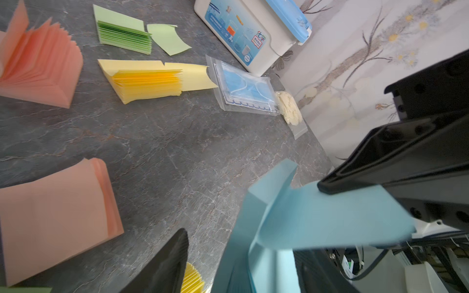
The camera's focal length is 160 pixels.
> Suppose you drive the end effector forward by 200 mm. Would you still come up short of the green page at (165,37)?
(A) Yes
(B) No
(A) Yes
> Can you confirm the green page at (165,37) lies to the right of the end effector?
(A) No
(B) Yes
(A) No
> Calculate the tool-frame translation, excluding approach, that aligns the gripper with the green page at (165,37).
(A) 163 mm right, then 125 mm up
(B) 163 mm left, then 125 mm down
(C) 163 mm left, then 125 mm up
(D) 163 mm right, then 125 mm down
(C) 163 mm left, then 125 mm up
